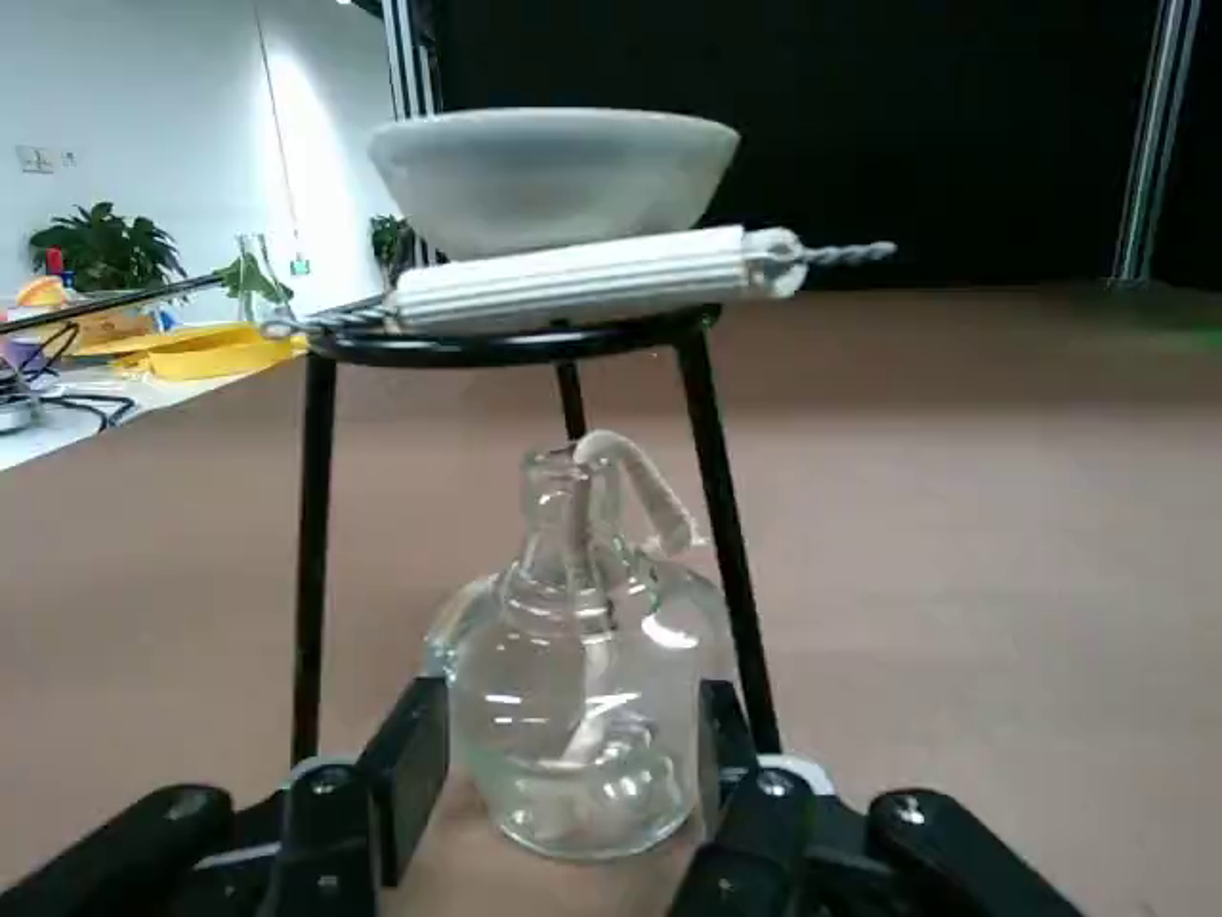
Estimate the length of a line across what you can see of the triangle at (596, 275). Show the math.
Actual span: about 1.2 cm
Edge pixels: (592, 244), (602, 321)
Span in pixels = sqrt((602 - 592)^2 + (321 - 244)^2) = 78 px
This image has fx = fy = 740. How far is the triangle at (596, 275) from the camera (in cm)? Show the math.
Distance = focal length * actual span / span in pixels = 740 * 1.2 / 78 = 11.4 cm
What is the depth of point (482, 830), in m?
0.18
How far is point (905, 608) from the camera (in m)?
0.28
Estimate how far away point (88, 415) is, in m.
0.64
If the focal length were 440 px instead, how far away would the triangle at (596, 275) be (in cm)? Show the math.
Distance = focal length * actual span / span in pixels = 440 * 1.2 / 78 = 6.8 cm
